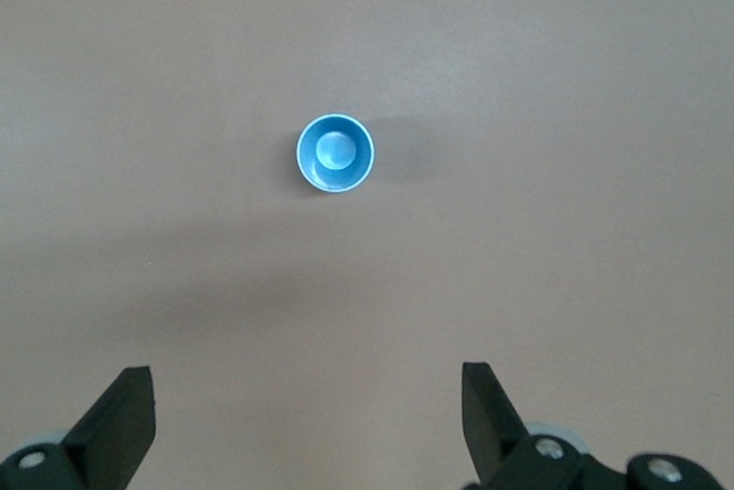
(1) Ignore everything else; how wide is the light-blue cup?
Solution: About 8.4 centimeters, judging by the image.
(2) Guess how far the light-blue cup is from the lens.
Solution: Depth: 60.2 centimeters.
